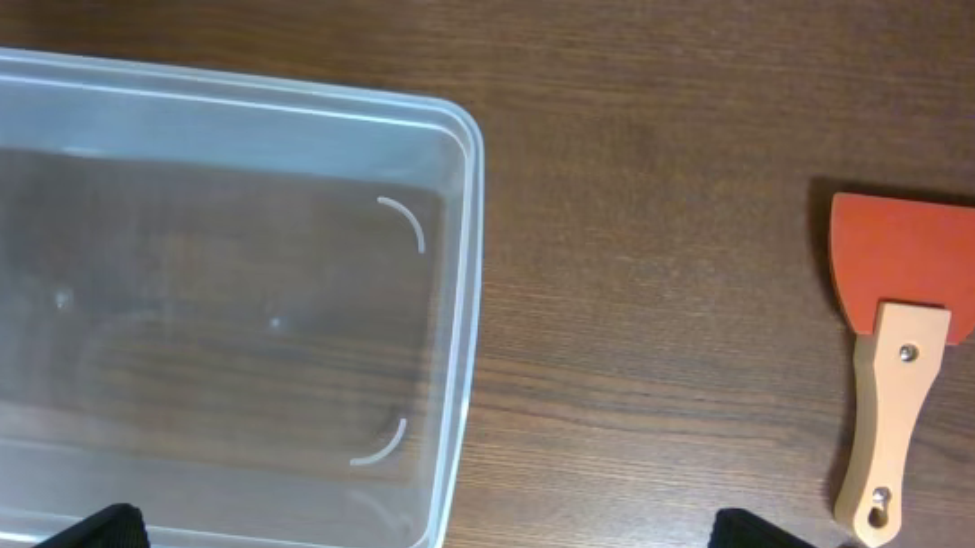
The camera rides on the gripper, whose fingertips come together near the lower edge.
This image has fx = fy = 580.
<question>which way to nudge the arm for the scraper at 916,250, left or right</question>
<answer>right</answer>
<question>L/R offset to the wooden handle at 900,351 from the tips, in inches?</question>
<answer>right 10 in</answer>
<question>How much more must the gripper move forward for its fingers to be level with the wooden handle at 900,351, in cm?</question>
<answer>approximately 20 cm</answer>
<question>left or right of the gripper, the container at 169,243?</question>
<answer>left</answer>
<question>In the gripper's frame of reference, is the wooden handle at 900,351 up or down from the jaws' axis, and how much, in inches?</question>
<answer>down 3 in</answer>
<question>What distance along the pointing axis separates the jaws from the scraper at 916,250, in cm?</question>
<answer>approximately 22 cm</answer>
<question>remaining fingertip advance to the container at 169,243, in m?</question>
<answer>approximately 0.24 m</answer>
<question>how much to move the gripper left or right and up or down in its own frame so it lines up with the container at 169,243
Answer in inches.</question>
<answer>left 6 in, down 1 in</answer>
